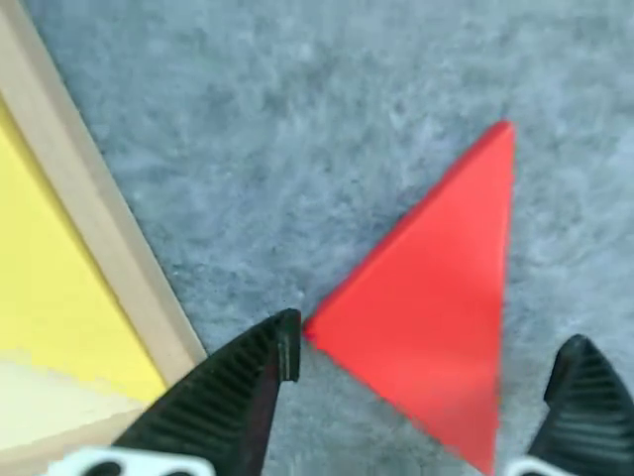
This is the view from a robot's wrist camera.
What depth does the camera see the red triangle at pixel (436, 318) at?
1) 237 mm
2) 111 mm
3) 52 mm
4) 504 mm
2) 111 mm
For this image, determine the depth of the spot at pixel (55, 80).
1) 10 mm
2) 21 mm
3) 102 mm
4) 46 mm
3) 102 mm
Find the distance between the spot at pixel (8, 288) and the camera.
1) 112 mm
2) 53 mm
3) 77 mm
1) 112 mm
From this vantage point, how far off is the spot at pixel (514, 439)?
1) 186 mm
2) 131 mm
2) 131 mm
